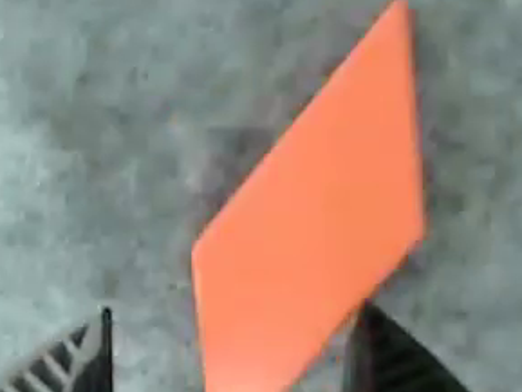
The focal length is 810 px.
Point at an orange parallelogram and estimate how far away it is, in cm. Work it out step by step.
Location: (251, 264)
Edge pixels: (248, 179), (377, 286)
Apparent size = √((377 - 248)² + (286 - 179)²) = 168 px
Physical size ≈ 2.6 cm
Distance from the camera = focal length · physical size / apparent size = 810 · 2.6 / 168 = 12.5 cm
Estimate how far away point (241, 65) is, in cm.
12.6
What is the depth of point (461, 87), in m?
0.124
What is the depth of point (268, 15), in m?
0.124
